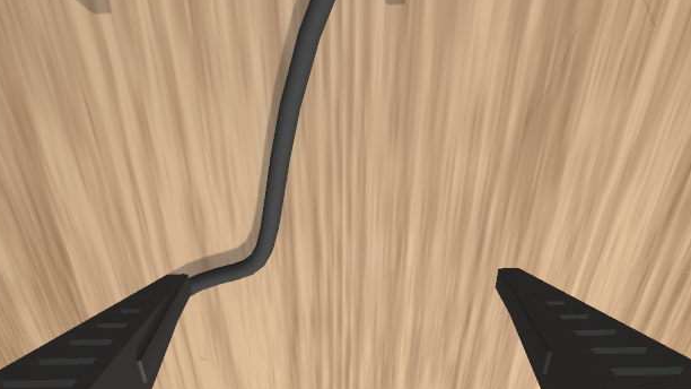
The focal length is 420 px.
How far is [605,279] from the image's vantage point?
0.578 ft

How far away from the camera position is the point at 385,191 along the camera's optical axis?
6.09 inches

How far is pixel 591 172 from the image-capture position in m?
0.15

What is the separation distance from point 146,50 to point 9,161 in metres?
0.07

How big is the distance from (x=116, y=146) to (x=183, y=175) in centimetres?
2.3

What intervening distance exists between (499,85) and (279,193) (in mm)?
82

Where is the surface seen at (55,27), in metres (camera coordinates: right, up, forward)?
(-0.086, 0.050, 0.127)

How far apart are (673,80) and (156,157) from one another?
0.574 feet

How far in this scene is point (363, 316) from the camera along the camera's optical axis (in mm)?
181

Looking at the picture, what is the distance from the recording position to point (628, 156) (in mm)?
151

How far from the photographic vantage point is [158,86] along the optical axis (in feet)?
0.44

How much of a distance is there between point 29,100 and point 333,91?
0.319ft

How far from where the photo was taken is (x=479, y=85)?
0.454ft

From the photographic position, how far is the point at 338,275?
17.1cm

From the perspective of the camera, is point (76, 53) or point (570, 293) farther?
point (570, 293)

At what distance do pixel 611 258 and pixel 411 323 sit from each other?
86 millimetres

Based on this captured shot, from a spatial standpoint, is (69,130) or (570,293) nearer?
(69,130)

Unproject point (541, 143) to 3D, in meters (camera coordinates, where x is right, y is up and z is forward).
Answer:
(0.068, 0.018, 0.148)

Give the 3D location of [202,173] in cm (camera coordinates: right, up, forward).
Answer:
(-5.0, 0.7, 14.9)

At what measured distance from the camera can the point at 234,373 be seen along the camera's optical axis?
194 mm
